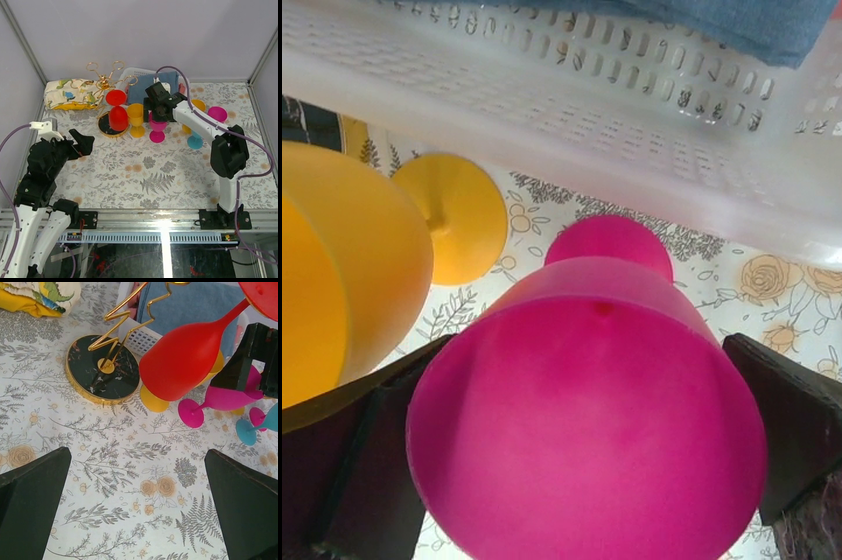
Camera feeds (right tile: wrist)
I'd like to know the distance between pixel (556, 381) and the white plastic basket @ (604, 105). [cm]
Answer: 15.9 cm
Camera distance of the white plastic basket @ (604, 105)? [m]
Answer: 0.234 m
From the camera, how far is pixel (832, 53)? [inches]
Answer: 7.9 in
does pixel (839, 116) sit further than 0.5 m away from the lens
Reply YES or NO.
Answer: NO
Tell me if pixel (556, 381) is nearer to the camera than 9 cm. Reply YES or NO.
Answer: NO
